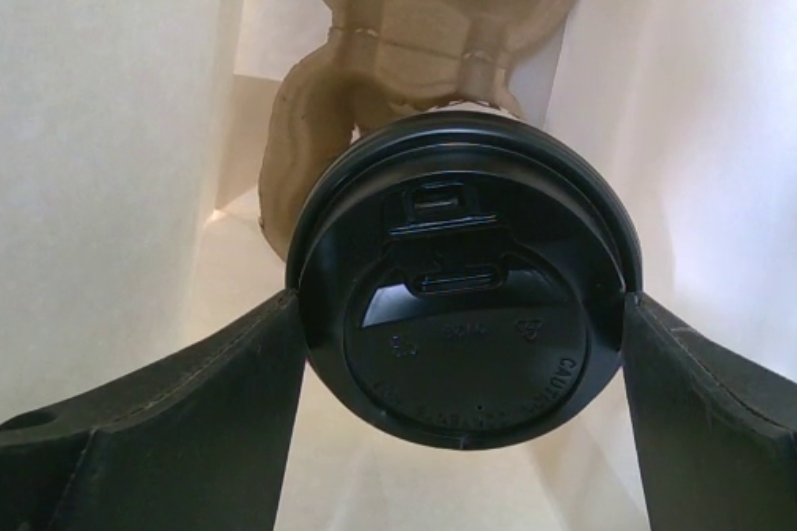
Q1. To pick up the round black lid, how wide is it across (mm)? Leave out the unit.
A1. 76

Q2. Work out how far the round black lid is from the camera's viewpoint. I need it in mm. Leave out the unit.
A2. 132

